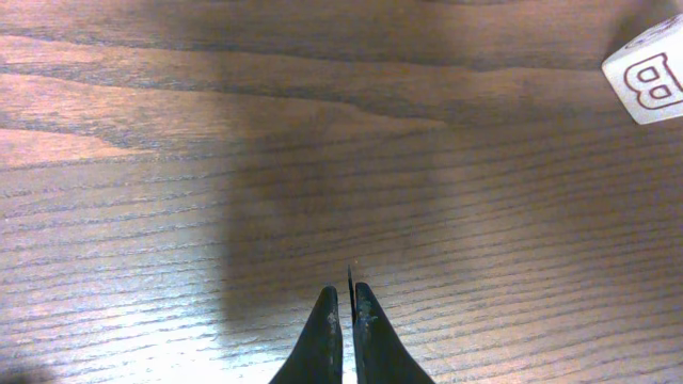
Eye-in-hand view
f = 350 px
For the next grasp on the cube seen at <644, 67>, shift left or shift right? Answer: For the cube seen at <644, 67>, it's right.
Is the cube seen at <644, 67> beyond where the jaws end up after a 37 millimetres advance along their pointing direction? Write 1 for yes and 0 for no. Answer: 1
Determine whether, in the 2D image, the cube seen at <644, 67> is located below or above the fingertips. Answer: The cube seen at <644, 67> appears above the fingertips in the 2D image.
